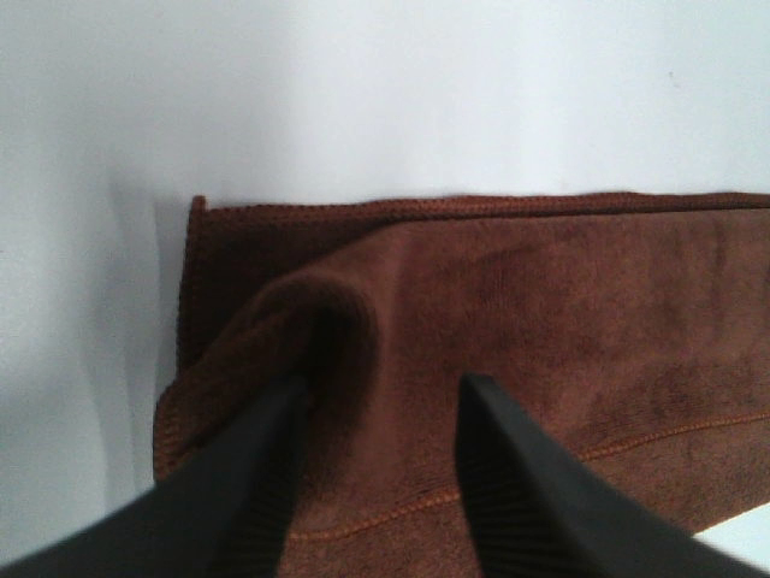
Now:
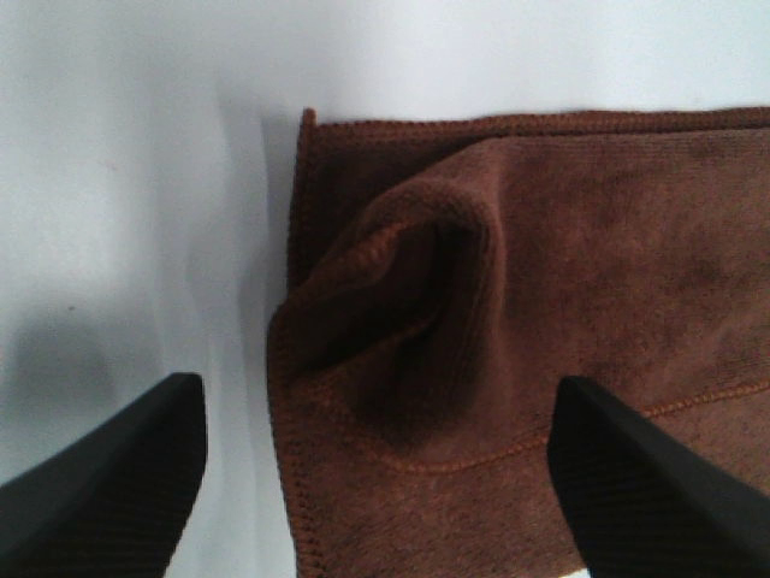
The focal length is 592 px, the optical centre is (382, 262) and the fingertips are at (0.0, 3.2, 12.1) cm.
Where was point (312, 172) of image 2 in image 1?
[202, 254]
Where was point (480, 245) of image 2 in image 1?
[360, 330]
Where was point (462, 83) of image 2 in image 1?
[351, 170]
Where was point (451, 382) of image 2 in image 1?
[331, 455]
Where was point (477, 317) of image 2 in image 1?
[355, 396]
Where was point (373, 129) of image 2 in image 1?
[265, 212]
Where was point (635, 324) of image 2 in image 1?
[516, 394]
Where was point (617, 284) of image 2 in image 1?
[500, 356]
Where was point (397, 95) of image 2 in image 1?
[290, 180]
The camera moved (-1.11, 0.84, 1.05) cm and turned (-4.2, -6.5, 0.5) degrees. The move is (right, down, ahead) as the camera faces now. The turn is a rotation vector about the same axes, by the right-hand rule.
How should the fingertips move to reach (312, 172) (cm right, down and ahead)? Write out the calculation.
Match in image 1: (202, 254)
Lens distortion: small
Corrected for the turn = (202, 254) rotated by (4.2, 6.5, -0.5) degrees = (272, 212)
Disparity in x = 272 - 312 = -40 px
Pixels from centre = 272 - 382 = -110 px
Depth = (focal length · move right - pixels from centre · move ahead) / disparity = (592 · (-1.11) - (-110) · 1.05) / (-40) = (-657.12 - (-115.5)) / (-40) = -541.62 / (-40) = 13.5 cm
Right of the camera = (x - centre x) · depth / focal length = (312 - 382) · 13.5 / 592 = -1.6 cm
Down from the camera = (y - centre y) · depth / focal length = (172 - 262) · 13.5 / 592 = -2.1 cm
From the fingertips = (right, down, depth) - fingertips = (-1.6, -2.1, 13.5) - (0.0, 3.2, 12.1) = (-1.6, -5.3, 1.4) cm
Between the fingers? no
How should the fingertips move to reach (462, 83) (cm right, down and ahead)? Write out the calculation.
Match in image 1: (351, 170)
Lens distortion: small
Corrected for the turn = (351, 170) rotated by (4.2, 6.5, -0.5) degrees = (417, 125)
Disparity in x = 417 - 462 = -45 px
Pixels from centre = 417 - 382 = 35 px
Depth = (focal length · move right - pixels from centre · move ahead) / disparity = (592 · (-1.11) - 35 · 1.05) / (-45) = (-657.12 - 36.75) / (-45) = -693.87 / (-45) = 15.4 cm
Right of the camera = (x - centre x) · depth / focal length = (462 - 382) · 15.4 / 592 = 2.1 cm
Down from the camera = (y - centre y) · depth / focal length = (83 - 262) · 15.4 / 592 = -4.7 cm
From the fingertips = (right, down, depth) - fingertips = (2.1, -4.7, 15.4) - (0.0, 3.2, 12.1) = (2.1, -7.9, 3.3) cm
Between the fingers? no
